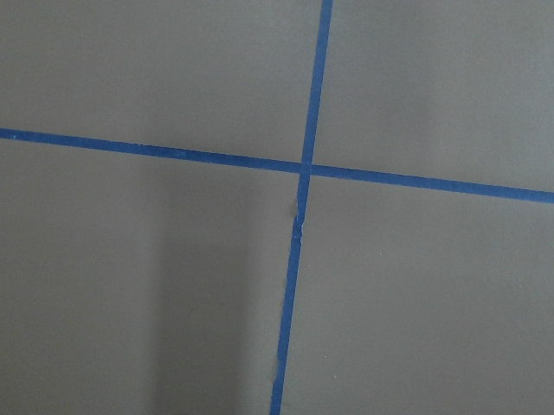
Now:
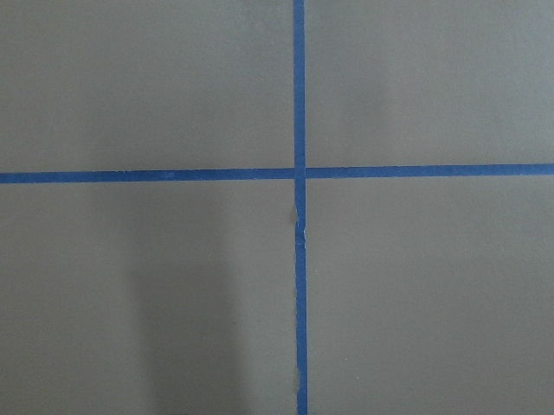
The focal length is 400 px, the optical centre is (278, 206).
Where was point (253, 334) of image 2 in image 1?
[239, 317]
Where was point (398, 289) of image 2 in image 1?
[387, 295]
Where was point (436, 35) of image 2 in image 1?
[458, 51]
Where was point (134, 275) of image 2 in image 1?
[135, 244]
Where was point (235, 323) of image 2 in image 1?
[224, 305]
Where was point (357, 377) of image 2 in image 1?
[335, 376]
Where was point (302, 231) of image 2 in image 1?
[300, 225]
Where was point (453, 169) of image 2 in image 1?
[457, 185]
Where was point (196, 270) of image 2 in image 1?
[193, 248]
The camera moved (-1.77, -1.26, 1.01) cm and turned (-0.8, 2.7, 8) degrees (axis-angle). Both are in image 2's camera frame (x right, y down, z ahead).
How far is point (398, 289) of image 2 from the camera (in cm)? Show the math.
In image 1: (387, 295)
Lens distortion: small
Corrected for the turn = (387, 295) rotated by (0.8, -2.7, -8) degrees = (377, 274)
Shift in x = 377 - 398 = -21 px
Pixels from centre = 377 - 278 = 99 px
Depth = (focal length * move right - pixels from centre * move ahead) / shift = (400 * (-1.77) - 99 * 1.01) / (-21) = (-708 - 99.99) / (-21) = -807.99 / (-21) = 38.5 cm
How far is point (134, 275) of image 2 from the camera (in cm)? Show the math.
In image 1: (135, 244)
Lens distortion: small
Corrected for the turn = (135, 244) rotated by (0.8, -2.7, -8) degrees = (120, 260)
Shift in y = 260 - 275 = -15 px
Pixels from centre = 260 - 206 = 54 px
Depth = (focal length * move down - pixels from centre * move ahead) / shift = (400 * (-1.26) - 54 * 1.01) / (-15) = (-504 - 54.54) / (-15) = -558.54 / (-15) = 37.2 cm
